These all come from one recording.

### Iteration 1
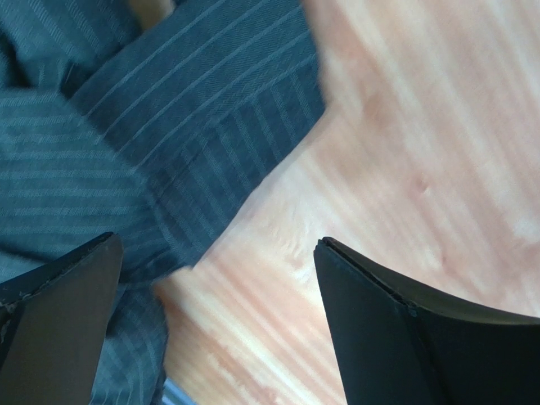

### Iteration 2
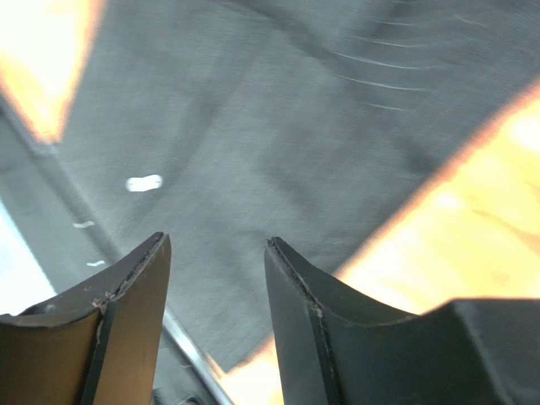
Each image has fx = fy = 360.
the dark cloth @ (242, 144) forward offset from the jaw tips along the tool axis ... 13.7 cm.
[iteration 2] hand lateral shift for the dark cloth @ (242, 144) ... 2.0 cm right.
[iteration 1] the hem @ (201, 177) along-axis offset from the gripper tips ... 6.0 cm.
